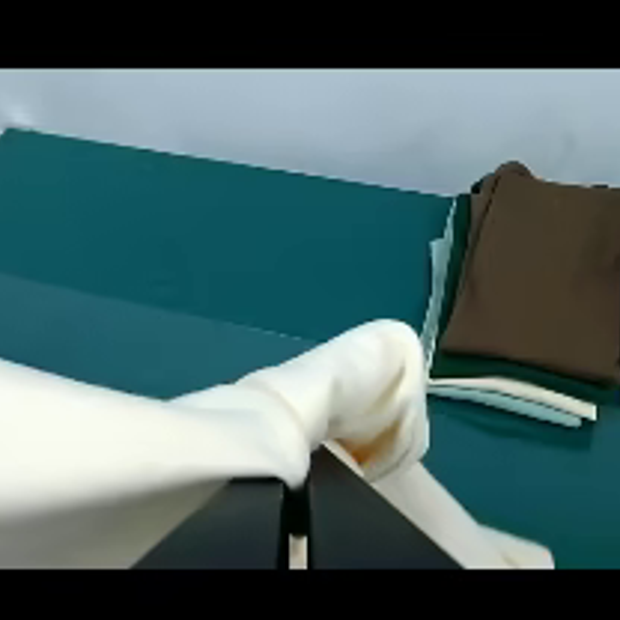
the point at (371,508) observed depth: 12.4 cm
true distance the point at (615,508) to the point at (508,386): 14.5 cm
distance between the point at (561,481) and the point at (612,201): 33.5 cm
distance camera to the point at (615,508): 62.8 cm
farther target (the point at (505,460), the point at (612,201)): the point at (612,201)
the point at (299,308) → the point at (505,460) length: 27.6 cm
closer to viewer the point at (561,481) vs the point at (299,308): the point at (561,481)
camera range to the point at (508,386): 69.6 cm
